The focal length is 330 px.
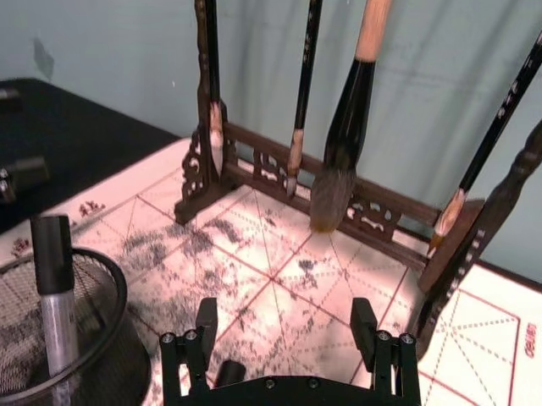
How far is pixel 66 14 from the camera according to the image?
510mm

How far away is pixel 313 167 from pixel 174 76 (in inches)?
11.43

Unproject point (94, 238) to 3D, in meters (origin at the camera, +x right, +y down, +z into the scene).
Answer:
(-0.179, 0.036, 0.339)

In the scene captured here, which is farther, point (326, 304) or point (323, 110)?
point (323, 110)

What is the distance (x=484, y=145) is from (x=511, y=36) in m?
0.133

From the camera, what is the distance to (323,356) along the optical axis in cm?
25.6

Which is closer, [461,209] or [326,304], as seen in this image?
[461,209]

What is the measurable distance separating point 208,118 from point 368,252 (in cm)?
20.7

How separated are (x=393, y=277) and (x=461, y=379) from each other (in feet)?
0.316

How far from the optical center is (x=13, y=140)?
1.536 ft

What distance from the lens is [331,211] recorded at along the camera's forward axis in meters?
0.252

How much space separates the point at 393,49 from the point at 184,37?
257 millimetres

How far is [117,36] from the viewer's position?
0.476 m

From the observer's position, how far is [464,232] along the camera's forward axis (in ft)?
0.725

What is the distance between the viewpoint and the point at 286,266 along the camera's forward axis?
12.70 inches

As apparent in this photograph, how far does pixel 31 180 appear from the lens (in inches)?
9.81

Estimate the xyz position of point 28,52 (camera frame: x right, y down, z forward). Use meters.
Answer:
(-0.454, -0.286, 0.624)

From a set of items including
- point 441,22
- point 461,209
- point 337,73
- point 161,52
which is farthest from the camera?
point 161,52

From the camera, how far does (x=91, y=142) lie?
0.477 m

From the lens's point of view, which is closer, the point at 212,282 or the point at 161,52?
the point at 212,282

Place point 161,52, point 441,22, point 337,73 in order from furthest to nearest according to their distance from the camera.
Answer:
1. point 161,52
2. point 337,73
3. point 441,22

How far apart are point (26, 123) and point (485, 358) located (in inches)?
25.54

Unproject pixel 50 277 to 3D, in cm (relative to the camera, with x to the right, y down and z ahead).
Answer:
(-12.2, 4.2, 18.5)
